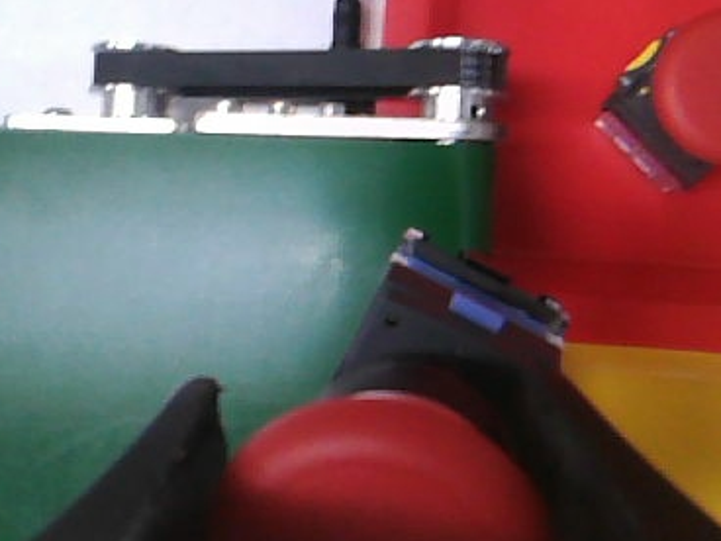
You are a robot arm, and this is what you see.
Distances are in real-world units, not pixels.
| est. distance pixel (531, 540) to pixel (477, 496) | 0.7 centimeters |
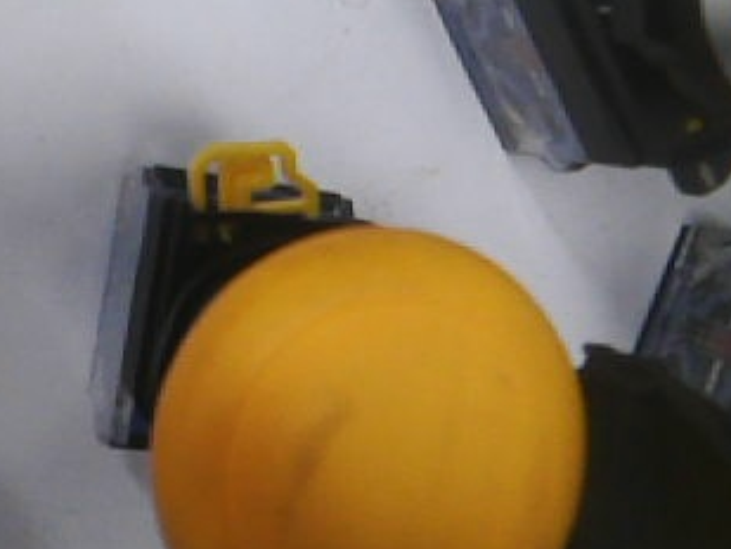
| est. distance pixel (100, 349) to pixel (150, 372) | 2.8 centimeters |
